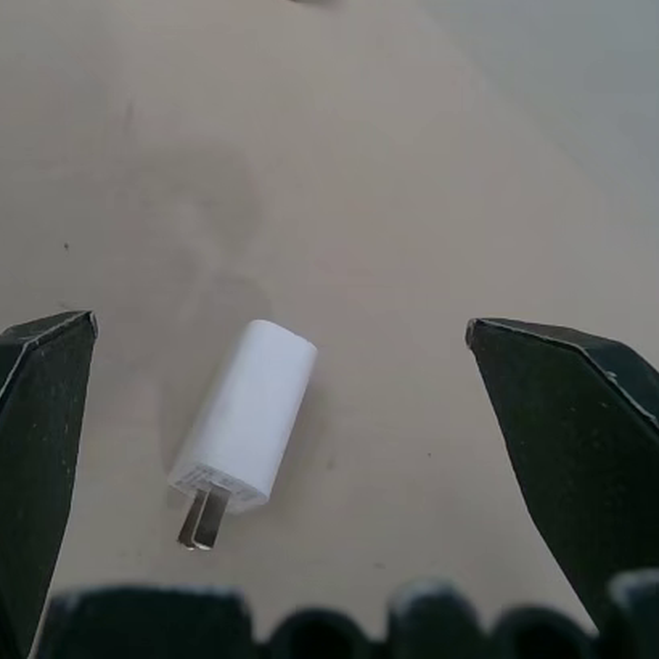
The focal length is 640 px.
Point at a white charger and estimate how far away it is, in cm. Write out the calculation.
Position in the image: (232, 454)
Opposite edges: (189, 547), (292, 333)
Span in the image = √((292 - 189)² + (547 - 333)²) = 237 px
Physical span ≈ 6.4 cm
Distance from the camera = focal length × physical span / span in the image = 640 × 6.4 / 237 = 17.3 cm
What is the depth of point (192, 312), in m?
0.205
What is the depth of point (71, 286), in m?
0.195
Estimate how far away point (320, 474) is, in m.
0.186
